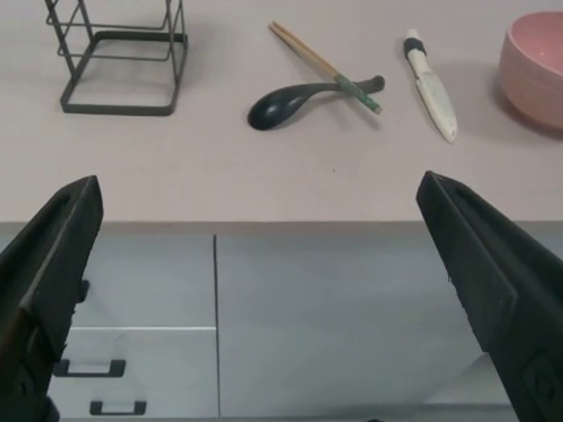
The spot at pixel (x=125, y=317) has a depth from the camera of 18.9 in.
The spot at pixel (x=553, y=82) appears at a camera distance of 16.0 in.
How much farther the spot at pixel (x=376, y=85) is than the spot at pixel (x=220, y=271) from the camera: 2.6 in.
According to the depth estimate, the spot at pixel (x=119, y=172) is 14.0 in from the camera.
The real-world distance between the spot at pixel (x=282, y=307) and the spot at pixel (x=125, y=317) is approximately 7.2 in.
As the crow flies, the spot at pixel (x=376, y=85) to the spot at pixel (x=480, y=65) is 6.6 in.
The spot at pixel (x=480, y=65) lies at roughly 22.0 in from the camera.
